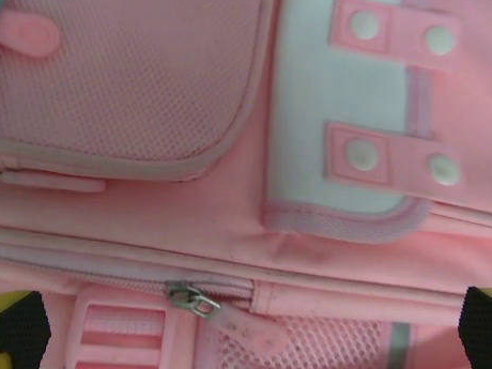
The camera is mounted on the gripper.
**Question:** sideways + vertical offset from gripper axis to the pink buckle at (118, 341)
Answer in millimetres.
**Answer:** left: 43 millimetres, down: 42 millimetres

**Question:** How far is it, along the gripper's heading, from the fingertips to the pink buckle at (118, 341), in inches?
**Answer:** 1.0 inches

